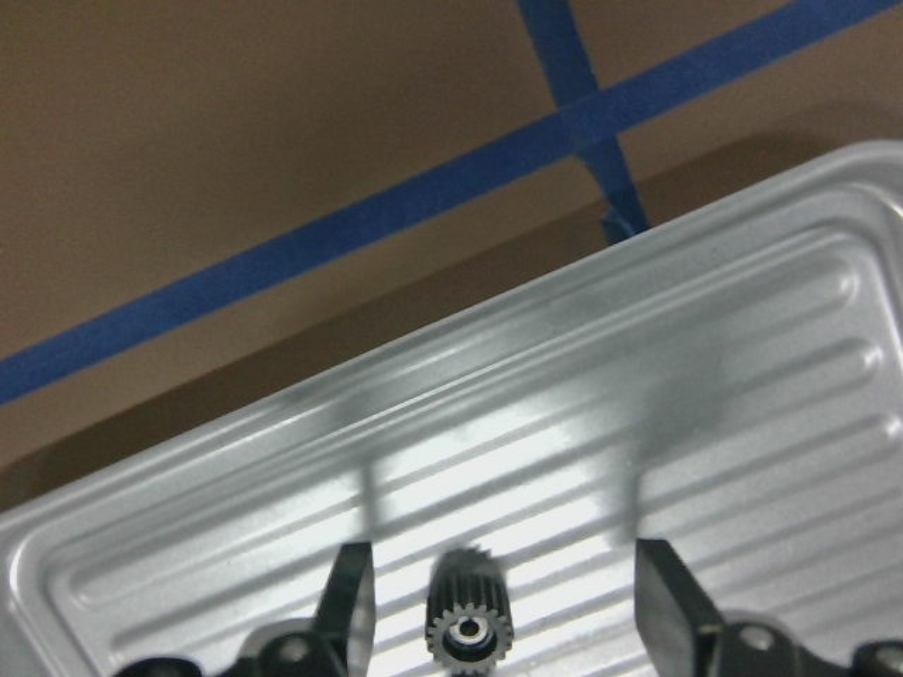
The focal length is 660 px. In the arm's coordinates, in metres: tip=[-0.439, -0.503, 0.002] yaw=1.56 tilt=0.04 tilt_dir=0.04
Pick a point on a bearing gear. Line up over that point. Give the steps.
Bearing gear: at (469, 621)
Spot straight below the gripper: (500, 561)
Offset right in the picture: about -0.008 m
Offset up in the picture: about -0.012 m
Picture right, in the arm's axes = (cos(yaw), sin(yaw)) = (cos(1.56), sin(1.56)) = (0.011, 1.000)
Picture up, in the arm's axes = (-sin(yaw), cos(yaw)) = (-1.000, 0.011)
Move = offset right * picture right + offset up * picture up = -0.008 * (0.011, 1.000) + (-0.012) * (-1.000, 0.011) = (0.012, -0.008) m
New position = tip + move = (-0.439, -0.503) + (0.012, -0.008) = (-0.427, -0.511) m
Length of the move = sqrt(0.012^2 + (-0.008)^2) = 0.014 m
Lined up already (within 0.02 m)? 0.014 < 0.02, so yes
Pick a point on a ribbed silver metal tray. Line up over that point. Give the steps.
Ribbed silver metal tray: at (735, 394)
Spot straight below the gripper: (500, 561)
Offset right in the picture: about 0.057 m
Offset up in the picture: about 0.043 m
Picture right, in the arm's axes = (cos(yaw), sin(yaw)) = (cos(1.56), sin(1.56)) = (0.011, 1.000)
Picture up, in the arm's axes = (-sin(yaw), cos(yaw)) = (-1.000, 0.011)
Move = offset right * picture right + offset up * picture up = 0.057 * (0.011, 1.000) + 0.043 * (-1.000, 0.011) = (-0.042, 0.057) m
New position = tip + move = (-0.439, -0.503) + (-0.042, 0.057) = (-0.481, -0.446) m
Length of the move = sqrt((-0.042)^2 + 0.057^2) = 0.071 m
Lined up already (within 0.02 m)? 0.071 >= 0.02, so no
